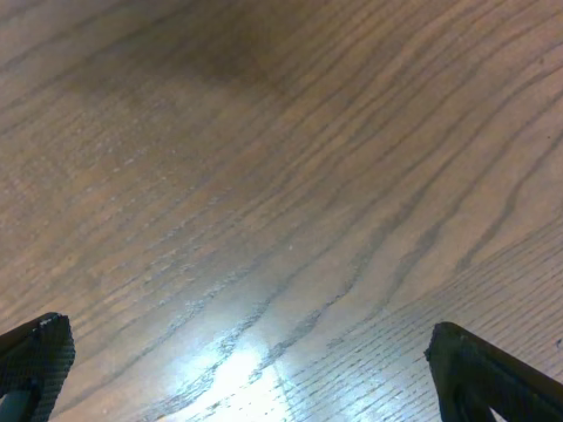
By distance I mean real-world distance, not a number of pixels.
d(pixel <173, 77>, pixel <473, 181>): 16.4 centimetres
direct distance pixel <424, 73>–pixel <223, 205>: 12.3 centimetres
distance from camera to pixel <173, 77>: 18.9 centimetres
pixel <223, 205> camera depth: 19.8 centimetres
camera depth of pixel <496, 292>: 21.6 centimetres
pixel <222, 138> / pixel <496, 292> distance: 16.9 centimetres
